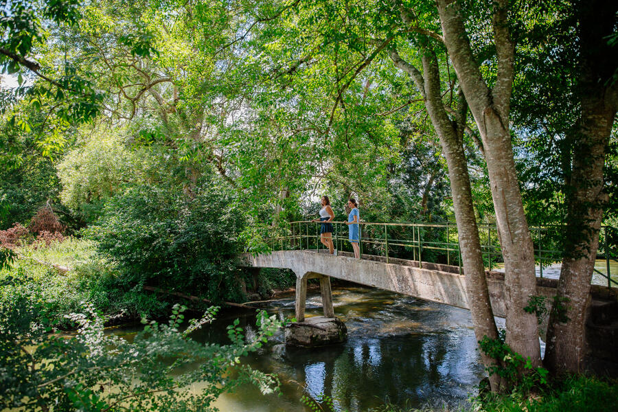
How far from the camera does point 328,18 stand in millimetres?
7461

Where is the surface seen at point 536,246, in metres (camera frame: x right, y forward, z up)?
(5.25, 8.94, -0.94)

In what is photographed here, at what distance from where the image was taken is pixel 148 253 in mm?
16312

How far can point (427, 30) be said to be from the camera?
698 centimetres

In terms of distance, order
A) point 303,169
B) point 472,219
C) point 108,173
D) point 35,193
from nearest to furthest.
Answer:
point 472,219
point 303,169
point 108,173
point 35,193

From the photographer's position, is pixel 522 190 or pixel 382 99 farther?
pixel 382 99

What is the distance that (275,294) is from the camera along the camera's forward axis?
68.6ft

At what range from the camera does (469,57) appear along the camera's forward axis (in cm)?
623

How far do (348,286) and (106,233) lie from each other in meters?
13.1

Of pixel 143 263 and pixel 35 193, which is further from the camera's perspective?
pixel 35 193

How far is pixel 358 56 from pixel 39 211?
2412 centimetres

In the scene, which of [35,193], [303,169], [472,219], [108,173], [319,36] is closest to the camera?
[472,219]

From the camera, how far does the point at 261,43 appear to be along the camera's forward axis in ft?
31.7

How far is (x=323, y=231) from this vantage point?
11.8 meters

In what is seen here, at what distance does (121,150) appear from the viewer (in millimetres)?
20094

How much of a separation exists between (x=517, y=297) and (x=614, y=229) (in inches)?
89.3

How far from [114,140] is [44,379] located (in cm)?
1901

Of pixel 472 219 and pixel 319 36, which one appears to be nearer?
pixel 472 219

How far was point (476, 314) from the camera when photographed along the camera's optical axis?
6.55 metres

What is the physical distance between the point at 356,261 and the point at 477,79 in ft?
19.2

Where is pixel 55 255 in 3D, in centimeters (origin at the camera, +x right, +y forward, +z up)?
(-1222, 1864, -236)

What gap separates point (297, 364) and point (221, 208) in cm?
851

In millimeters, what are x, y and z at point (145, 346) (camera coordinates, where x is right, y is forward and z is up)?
(-1783, 4215, -1529)
